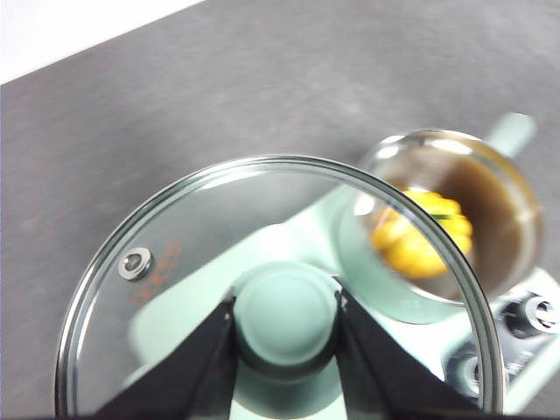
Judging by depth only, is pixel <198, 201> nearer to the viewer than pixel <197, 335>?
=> no
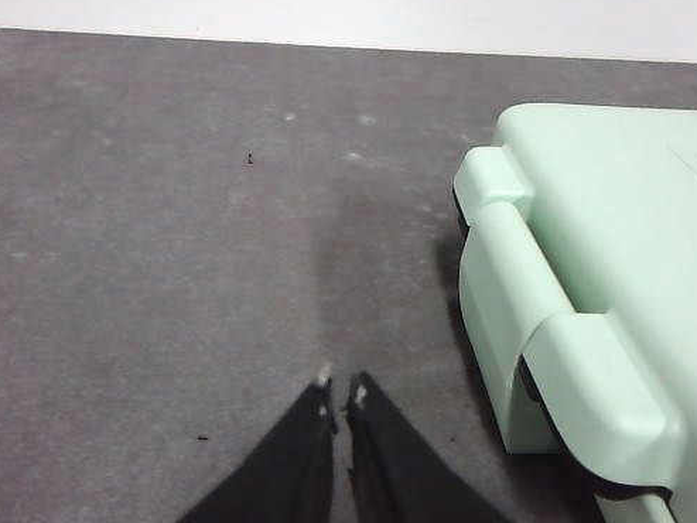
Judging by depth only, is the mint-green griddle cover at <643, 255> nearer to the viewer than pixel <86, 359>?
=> yes
